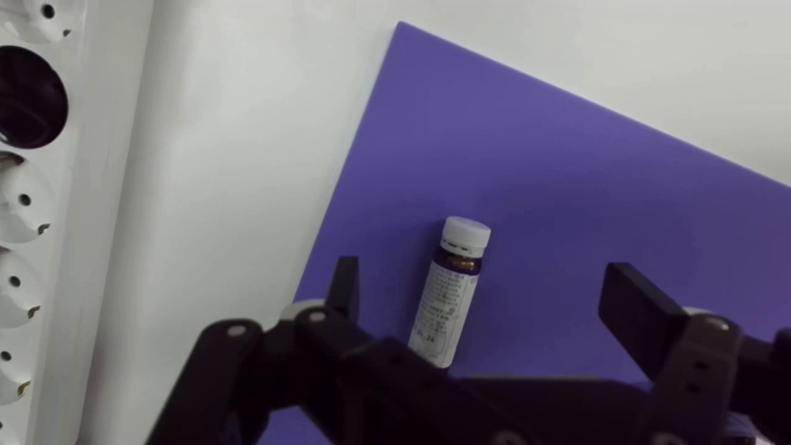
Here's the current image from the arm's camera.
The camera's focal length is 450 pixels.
Prompt: Please work out how wide the white cap is. Give it in millimetres. Roughly is fine.
Response: about 21 millimeters

Prompt: how far between the bottle at (x=452, y=282) and the white cap at (x=465, y=233)
Give it in millimetres. Roughly is fine.
Response: about 24 millimeters

